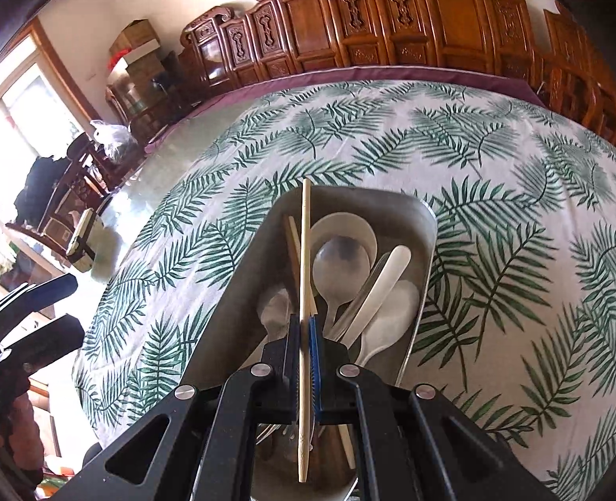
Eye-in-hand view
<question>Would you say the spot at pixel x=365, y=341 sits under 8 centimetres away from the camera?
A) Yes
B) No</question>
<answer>B</answer>
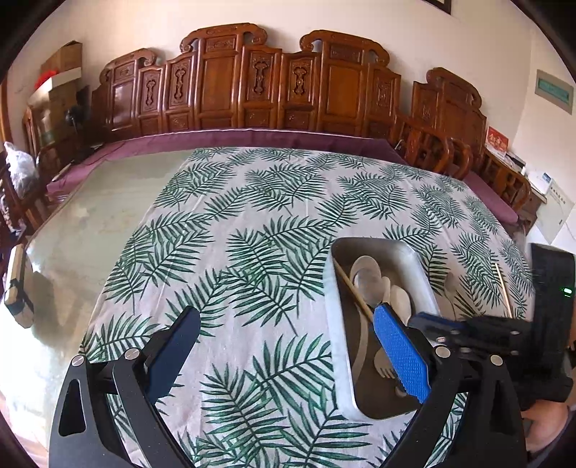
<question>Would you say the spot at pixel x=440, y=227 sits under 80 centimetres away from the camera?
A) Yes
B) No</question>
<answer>A</answer>
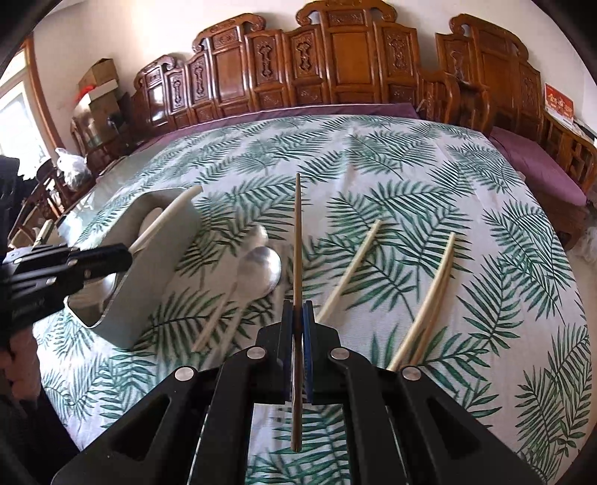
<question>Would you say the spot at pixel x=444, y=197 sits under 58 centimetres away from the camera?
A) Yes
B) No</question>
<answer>A</answer>
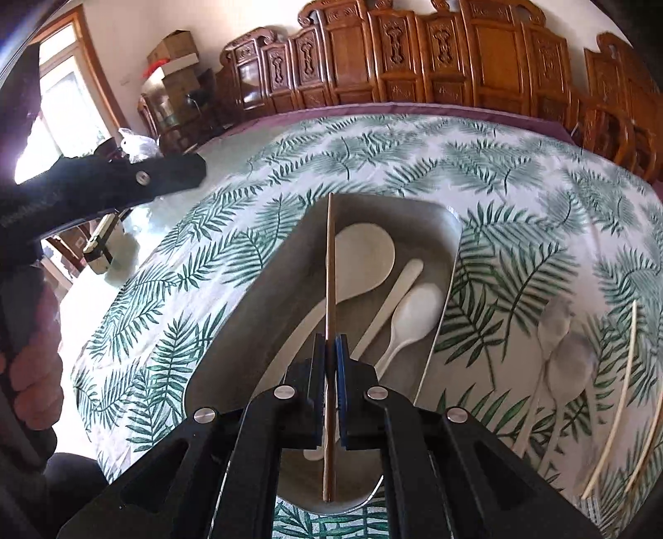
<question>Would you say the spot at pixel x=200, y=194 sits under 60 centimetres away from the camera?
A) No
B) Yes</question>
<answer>B</answer>
